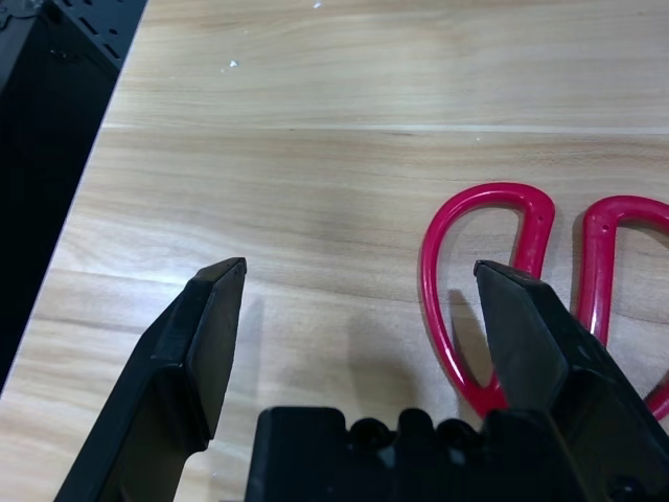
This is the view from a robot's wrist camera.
Input: Which is nearer to the camera, would you say: the surface at (65,135) or the surface at (157,270)?
Output: surface at (157,270)
Input: farther from camera: the surface at (299,396) or the surface at (369,147)?
Output: surface at (369,147)
Input: Need to know the nearer one: the surface at (512,436) or the surface at (143,80).
Output: surface at (512,436)
Input: What's the depth to the surface at (631,135), in centimetres?
Output: 15.1
Input: What's the spatial distance between the surface at (157,270) and the surface at (143,80), in centimetres?
Output: 11.1
Input: what's the real distance the surface at (631,135) to the surface at (512,436)
[centimetres]
Output: 14.2
